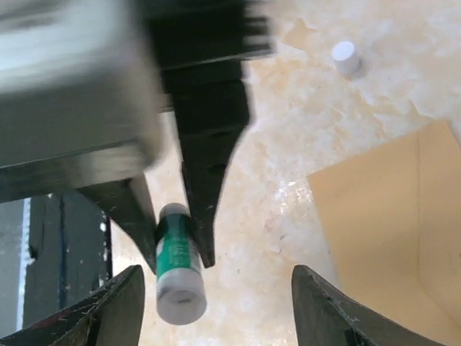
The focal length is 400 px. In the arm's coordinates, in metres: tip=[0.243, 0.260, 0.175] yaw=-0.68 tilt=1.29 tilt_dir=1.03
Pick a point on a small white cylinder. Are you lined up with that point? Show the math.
Small white cylinder: pixel (181, 299)
Spot straight below the gripper: (318, 326)
Error right in the picture ≈ -0.016 m
Error up in the picture ≈ -0.009 m (measured in the arm's xy plane; from this camera angle, the point appears above the landing spot)
Picture right, in the arm's axes = (cos(yaw), sin(yaw)) = (cos(-0.68), sin(-0.68)) = (0.778, -0.629)
Picture up, in the arm's axes = (-sin(yaw), cos(yaw)) = (0.629, 0.778)
Move = error right · picture right + error up · picture up = -0.016 · (0.778, -0.629) + (-0.009) · (0.629, 0.778) = (-0.018, 0.003) m
Target = tip + move = (0.243, 0.260) + (-0.018, 0.003) = (0.225, 0.263) m
Length of the move = √((-0.018)² + 0.003²) = 0.018 m
Lined up (within 0.02 m)? 0.018 < 0.02, so yes
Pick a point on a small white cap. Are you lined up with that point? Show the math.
Small white cap: pixel (346, 57)
Spot straight below the gripper: (318, 326)
Error right in the picture ≈ 0.047 m
Error up in the picture ≈ 0.211 m
Picture right, in the arm's axes = (cos(yaw), sin(yaw)) = (cos(-0.68), sin(-0.68)) = (0.778, -0.629)
Picture up, in the arm's axes = (-sin(yaw), cos(yaw)) = (0.629, 0.778)
Move = error right · picture right + error up · picture up = 0.047 · (0.778, -0.629) + 0.211 · (0.629, 0.778) = (0.169, 0.135) m
Target = tip + move = (0.243, 0.260) + (0.169, 0.135) = (0.412, 0.395) m
Length of the move = √(0.169² + 0.135²) = 0.216 m
Lined up (within 0.02 m)? 0.216 ≥ 0.02, so no
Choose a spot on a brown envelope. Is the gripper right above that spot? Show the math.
Brown envelope: pixel (429, 262)
Spot straight below the gripper: (318, 326)
Error right in the picture ≈ 0.079 m
Error up in the picture ≈ 0.037 m
Picture right, in the arm's axes = (cos(yaw), sin(yaw)) = (cos(-0.68), sin(-0.68)) = (0.778, -0.629)
Picture up, in the arm's axes = (-sin(yaw), cos(yaw)) = (0.629, 0.778)
Move = error right · picture right + error up · picture up = 0.079 · (0.778, -0.629) + 0.037 · (0.629, 0.778) = (0.085, -0.021) m
Target = tip + move = (0.243, 0.260) + (0.085, -0.021) = (0.328, 0.239) m
Length of the move = √(0.085² + (-0.021)²) = 0.088 m
Lined up (within 0.02 m)? 0.088 ≥ 0.02, so no
